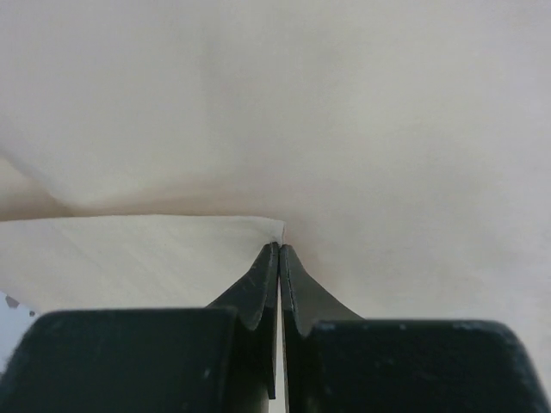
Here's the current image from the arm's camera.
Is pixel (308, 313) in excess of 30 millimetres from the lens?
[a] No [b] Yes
b
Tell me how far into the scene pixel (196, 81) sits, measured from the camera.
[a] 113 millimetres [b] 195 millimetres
b
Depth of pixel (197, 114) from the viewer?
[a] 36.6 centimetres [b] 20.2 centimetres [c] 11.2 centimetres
b
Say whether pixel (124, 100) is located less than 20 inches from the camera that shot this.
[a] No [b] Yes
b
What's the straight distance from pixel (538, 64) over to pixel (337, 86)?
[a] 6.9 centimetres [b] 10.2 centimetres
b
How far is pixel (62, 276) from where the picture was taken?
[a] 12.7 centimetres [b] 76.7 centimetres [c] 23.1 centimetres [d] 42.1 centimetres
c
